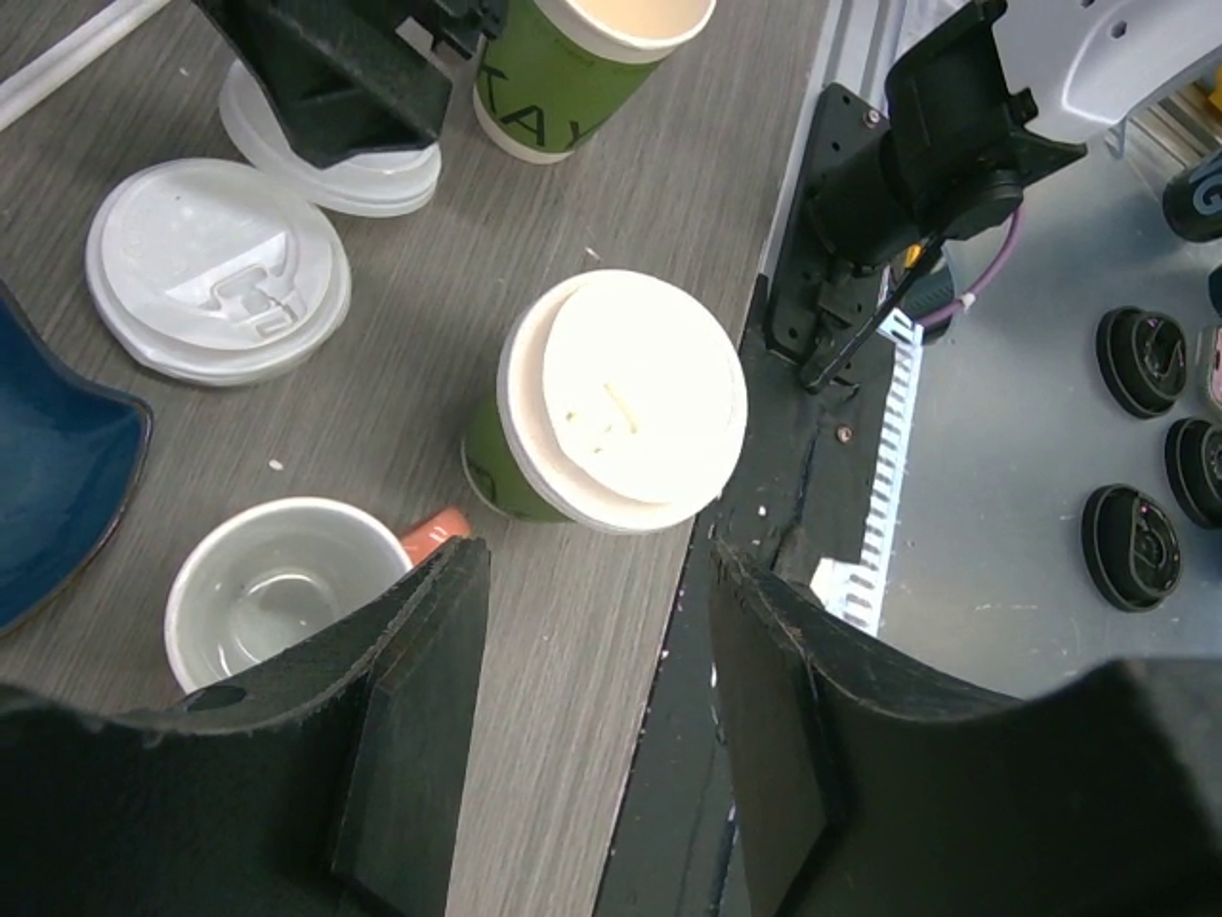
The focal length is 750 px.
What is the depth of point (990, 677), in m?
0.447
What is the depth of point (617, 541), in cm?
36.1
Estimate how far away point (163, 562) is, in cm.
27.7
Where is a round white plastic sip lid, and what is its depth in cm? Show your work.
Location: (218, 276)
Edges: (218, 161), (218, 384)
Apparent size = 384 - 161 = 223 px
Physical size: about 8.7 cm
Distance = focal length * physical size / apparent size = 750 * 8.7 / 223 = 29.3 cm
